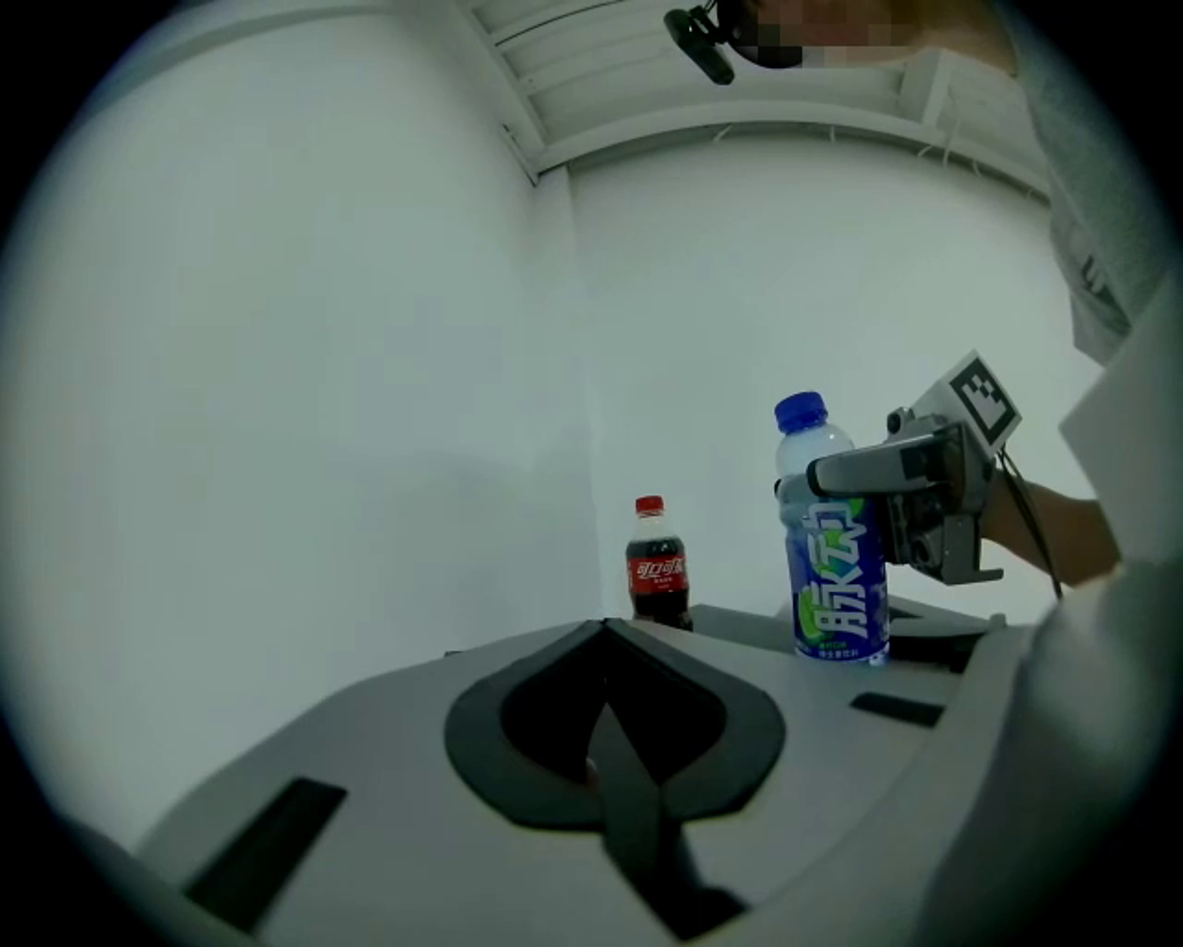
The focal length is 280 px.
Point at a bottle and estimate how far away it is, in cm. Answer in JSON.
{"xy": [658, 583], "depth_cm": 24.9}
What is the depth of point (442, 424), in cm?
41.0
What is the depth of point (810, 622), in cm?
16.0
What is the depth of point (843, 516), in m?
0.141
